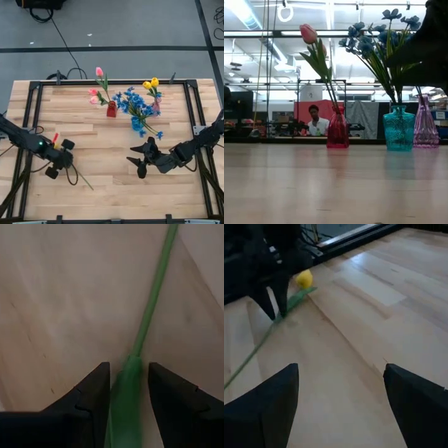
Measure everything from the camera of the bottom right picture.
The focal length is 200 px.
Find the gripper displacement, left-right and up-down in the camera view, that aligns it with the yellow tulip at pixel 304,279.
Left: 58 mm; up: 17 mm.
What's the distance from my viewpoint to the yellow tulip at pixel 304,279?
459 mm.
